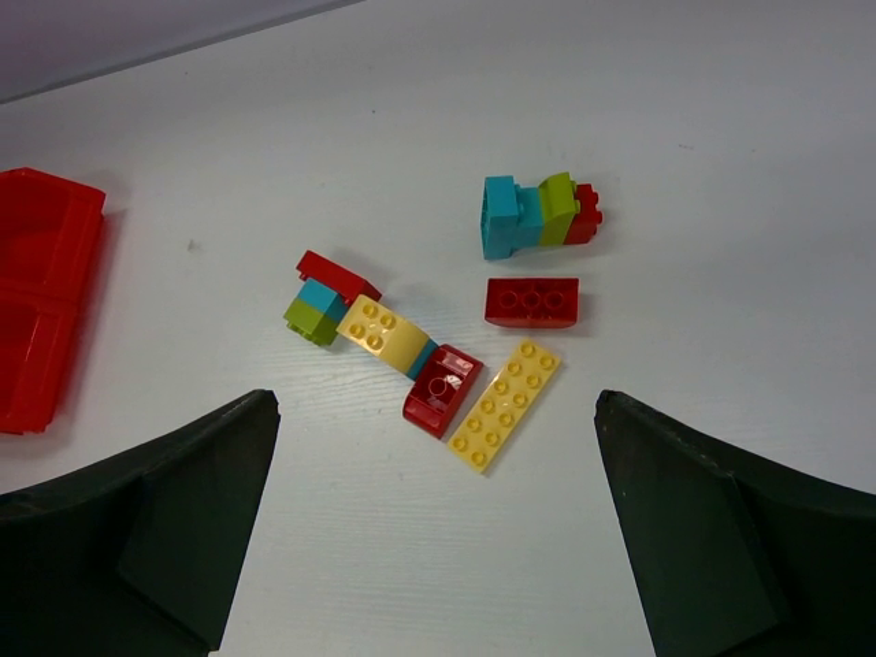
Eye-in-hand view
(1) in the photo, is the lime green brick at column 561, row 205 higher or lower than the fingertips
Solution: higher
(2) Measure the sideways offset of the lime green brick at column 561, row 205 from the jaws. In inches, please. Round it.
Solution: 3 inches right
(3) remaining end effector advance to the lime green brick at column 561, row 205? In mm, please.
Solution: 212 millimeters
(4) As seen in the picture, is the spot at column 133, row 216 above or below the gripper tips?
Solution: above
